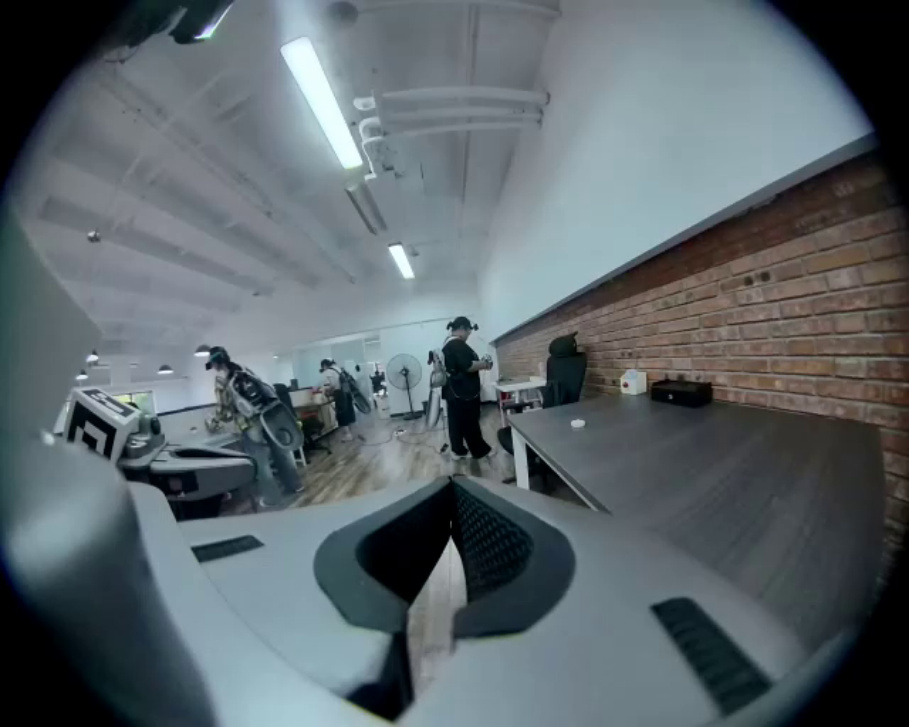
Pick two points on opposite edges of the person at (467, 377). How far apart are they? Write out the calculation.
Real size ~ 147.7 cm
Opposite edges: (465, 318), (470, 454)
Size in pixels = sqrt((470 - 465)**2 + (454 - 318)**2) = 136 px
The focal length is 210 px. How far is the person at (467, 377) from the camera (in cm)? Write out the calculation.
Depth = focal length * real size / size in pixels = 210 * 147.7 / 136 = 228.1 cm
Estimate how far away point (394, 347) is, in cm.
447.9
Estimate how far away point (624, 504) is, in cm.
30.0
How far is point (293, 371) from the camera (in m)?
4.255
